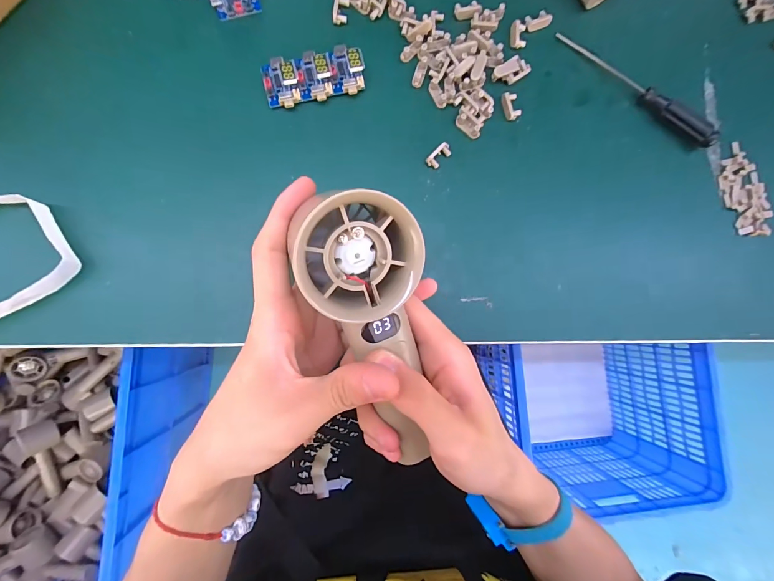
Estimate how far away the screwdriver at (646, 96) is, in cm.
24.7
